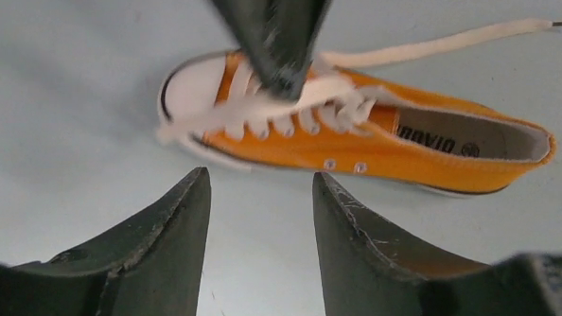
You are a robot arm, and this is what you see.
Operator: If this photo were mirrored by mistake, on which side of the shoe would the white rubber toe cap located at <192, 83> appear, left or right?
1) right
2) left
Robot: 1) right
Operator: Which way would a fan aimed from the white rubber toe cap located at <192, 83> at the shoe push the air, right or left as seen by the camera?
1) left
2) right
Robot: 2) right
